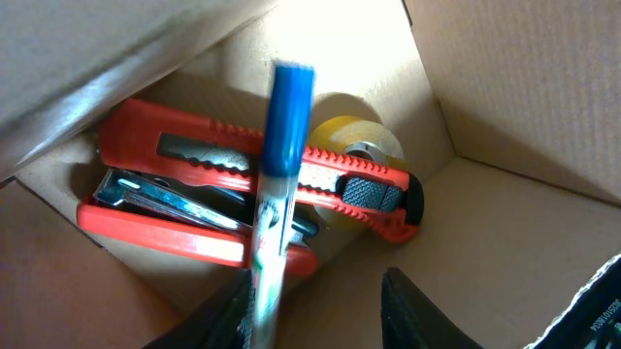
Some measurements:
Query: I'm wondering how far the point at (8,298) is from the point at (196,211). I need it in inches.
Result: The distance is about 2.3 inches.
Query: Please report the distance between the lens and the point at (196,211). I need it in inches.
Result: That's 5.0 inches.
Query: 7 inches: is the point at (129,240) farther than that from the camera? Return a boolean.
Result: false
Query: Quick one: the point at (352,222) or the point at (8,298), which is farther out from the camera?
Result: The point at (352,222) is farther.
Query: The point at (262,253) and the point at (511,117): which one is nearer to the camera?
Result: Pretty sure it's the point at (262,253).
Query: Roughly how far is the point at (262,253) from the point at (349,223) in the actual scene? I need it in inches.
Result: Just about 2.4 inches.
Query: distance from the point at (352,222) to the point at (511,117)? I need it in inches.
Result: 3.5 inches or so.
